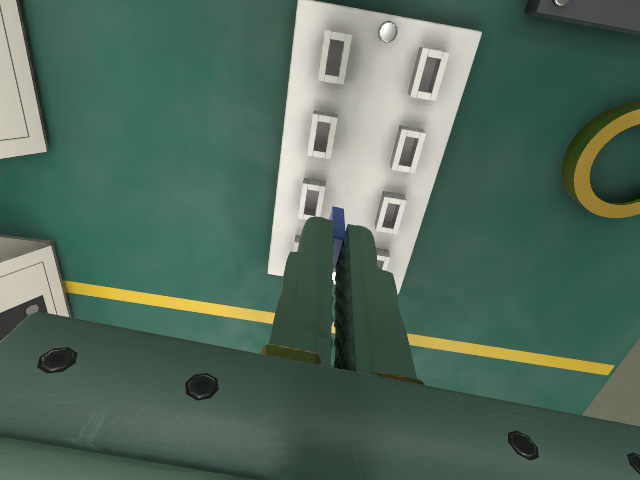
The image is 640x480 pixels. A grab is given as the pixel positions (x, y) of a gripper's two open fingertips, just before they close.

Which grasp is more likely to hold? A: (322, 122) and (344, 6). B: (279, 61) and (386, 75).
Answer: B

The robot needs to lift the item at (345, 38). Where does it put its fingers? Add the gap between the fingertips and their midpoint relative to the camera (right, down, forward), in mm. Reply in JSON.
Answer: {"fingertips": [[297, 50], [371, 64]], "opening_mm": 35, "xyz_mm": [7, -85, 181]}

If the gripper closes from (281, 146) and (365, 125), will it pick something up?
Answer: Yes

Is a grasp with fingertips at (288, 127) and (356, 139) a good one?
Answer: Yes

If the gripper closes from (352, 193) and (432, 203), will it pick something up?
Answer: Yes

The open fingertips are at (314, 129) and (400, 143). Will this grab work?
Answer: No

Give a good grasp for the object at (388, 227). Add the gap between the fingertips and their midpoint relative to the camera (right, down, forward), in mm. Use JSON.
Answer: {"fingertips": [[358, 202], [420, 217]], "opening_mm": 36, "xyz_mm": [39, -17, 217]}

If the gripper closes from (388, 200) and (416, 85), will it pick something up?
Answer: No

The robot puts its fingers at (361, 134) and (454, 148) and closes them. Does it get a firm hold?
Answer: Yes

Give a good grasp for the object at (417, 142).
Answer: [[371, 143], [441, 152]]

